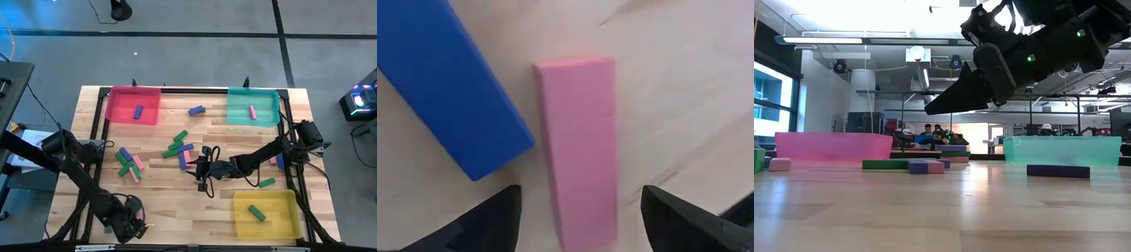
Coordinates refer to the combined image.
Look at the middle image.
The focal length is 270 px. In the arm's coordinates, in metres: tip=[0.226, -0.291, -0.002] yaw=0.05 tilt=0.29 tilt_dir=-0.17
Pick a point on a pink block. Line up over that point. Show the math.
Pink block: at (579, 150)
Where the gripper would land: (584, 198)
Gap right in the image ≈ -0.004 m
Gap up in the image ≈ 0.023 m
Image right, in the arm's axes = (cos(yaw), sin(yaw)) = (cos(0.05), sin(0.05)) = (0.999, 0.050)
Image up, in the arm's axes = (-sin(yaw), cos(yaw)) = (-0.050, 0.999)
Move = gap right × image right + gap up × image up = -0.004 × (0.999, 0.050) + 0.023 × (-0.050, 0.999) = (-0.005, 0.023) m
Target = tip + move = (0.226, -0.291) + (-0.005, 0.023) = (0.221, -0.268) m
Length of the move = √((-0.005)² + 0.023²) = 0.024 m
Lined up to begin with (within 0.02 m)? 0.024 ≥ 0.02, so no
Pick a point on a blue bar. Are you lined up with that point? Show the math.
Blue bar: at (429, 79)
Where the gripper would land: (584, 198)
Gap right in the image ≈ -0.049 m
Gap up in the image ≈ 0.050 m
Image right, in the arm's axes = (cos(yaw), sin(yaw)) = (cos(0.05), sin(0.05)) = (0.999, 0.050)
Image up, in the arm's axes = (-sin(yaw), cos(yaw)) = (-0.050, 0.999)
Move = gap right × image right + gap up × image up = -0.049 × (0.999, 0.050) + 0.050 × (-0.050, 0.999) = (-0.051, 0.048) m
Target = tip + move = (0.226, -0.291) + (-0.051, 0.048) = (0.175, -0.243) m
Length of the move = √((-0.051)² + 0.048²) = 0.070 m
Lined up (within 0.02 m)? 0.070 ≥ 0.02, so no
